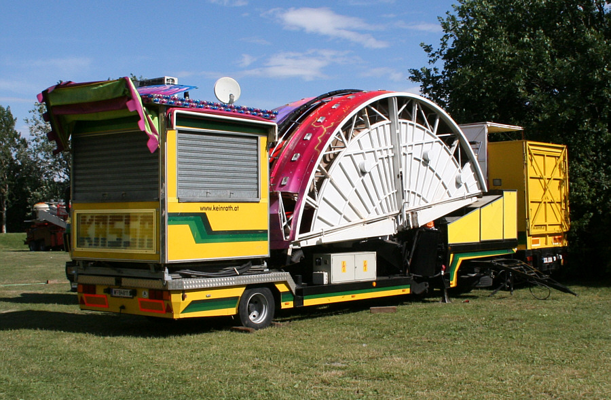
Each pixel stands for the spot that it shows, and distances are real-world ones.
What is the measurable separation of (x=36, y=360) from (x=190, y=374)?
6.97 feet

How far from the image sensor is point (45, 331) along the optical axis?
10352mm

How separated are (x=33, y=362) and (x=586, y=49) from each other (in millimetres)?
17451

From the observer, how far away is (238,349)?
29.1ft

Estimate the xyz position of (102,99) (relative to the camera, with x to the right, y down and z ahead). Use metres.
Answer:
(-2.86, -1.41, 9.72)

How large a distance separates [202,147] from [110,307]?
2.87m

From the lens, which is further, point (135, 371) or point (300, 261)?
point (300, 261)

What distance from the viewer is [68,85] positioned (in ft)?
33.3

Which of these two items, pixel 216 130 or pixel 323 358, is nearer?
pixel 323 358

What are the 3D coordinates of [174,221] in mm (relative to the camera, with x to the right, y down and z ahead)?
(-1850, 308, 9773)

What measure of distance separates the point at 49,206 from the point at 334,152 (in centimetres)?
2914

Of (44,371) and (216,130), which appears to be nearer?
(44,371)

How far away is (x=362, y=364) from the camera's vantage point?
7883 millimetres

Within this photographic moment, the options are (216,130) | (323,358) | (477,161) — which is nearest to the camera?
(323,358)

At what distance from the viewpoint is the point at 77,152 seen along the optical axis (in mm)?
10969

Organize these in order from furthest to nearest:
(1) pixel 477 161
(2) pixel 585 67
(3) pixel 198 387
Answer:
1. (2) pixel 585 67
2. (1) pixel 477 161
3. (3) pixel 198 387

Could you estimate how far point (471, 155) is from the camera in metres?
15.5

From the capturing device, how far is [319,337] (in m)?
9.86

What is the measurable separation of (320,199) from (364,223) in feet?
4.34

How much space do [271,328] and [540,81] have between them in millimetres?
14396

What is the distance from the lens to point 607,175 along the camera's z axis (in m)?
18.5

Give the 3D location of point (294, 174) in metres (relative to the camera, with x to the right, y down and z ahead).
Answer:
(-0.18, -0.43, 11.55)

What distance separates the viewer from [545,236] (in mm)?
17531
